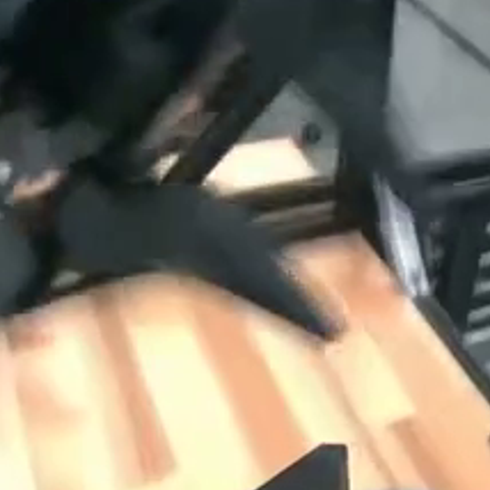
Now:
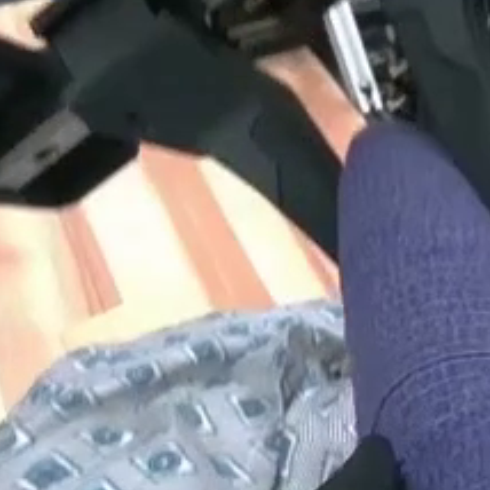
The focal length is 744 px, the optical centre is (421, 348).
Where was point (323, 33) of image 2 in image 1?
[375, 219]
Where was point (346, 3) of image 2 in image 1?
[401, 199]
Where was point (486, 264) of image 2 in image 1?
moved
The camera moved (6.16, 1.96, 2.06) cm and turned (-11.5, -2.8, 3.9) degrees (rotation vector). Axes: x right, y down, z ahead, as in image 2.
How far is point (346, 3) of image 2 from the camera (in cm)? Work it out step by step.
In image 1: (401, 199)
Lens distortion: small
Without the rotation = (401, 199) rotated by (11.5, 2.8, -3.9) degrees = (421, 36)
Shift in x = 421 - 346 = 75 px
Pixels from centre = 421 - 421 = 0 px
Depth = (focal length * move right - pixels from centre * move ahead) / shift = (744 * 6.16 - 0 * 2.06) / 75 = (4583.04 - 0) / 75 = 4583.04 / 75 = 61.1 cm
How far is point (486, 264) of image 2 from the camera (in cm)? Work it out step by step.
In image 1: it moved, so can't triangulate
Depth: about 11.7 cm
